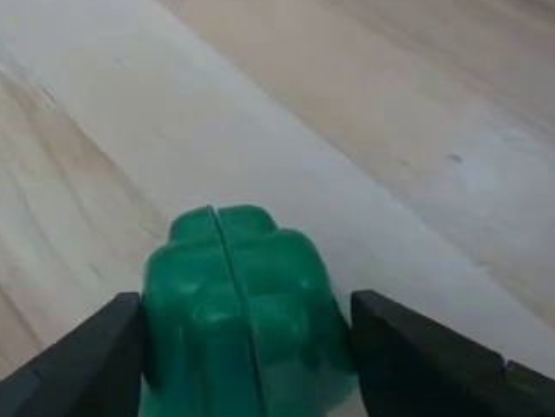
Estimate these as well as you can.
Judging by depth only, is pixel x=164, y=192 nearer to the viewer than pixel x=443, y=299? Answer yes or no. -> No.
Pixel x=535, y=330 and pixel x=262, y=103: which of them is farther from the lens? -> pixel x=262, y=103
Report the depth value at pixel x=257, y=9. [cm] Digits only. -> 15.6
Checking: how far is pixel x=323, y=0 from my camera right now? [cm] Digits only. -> 15.2
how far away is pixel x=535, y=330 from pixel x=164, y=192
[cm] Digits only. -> 9.5
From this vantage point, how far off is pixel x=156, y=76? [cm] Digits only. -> 16.2
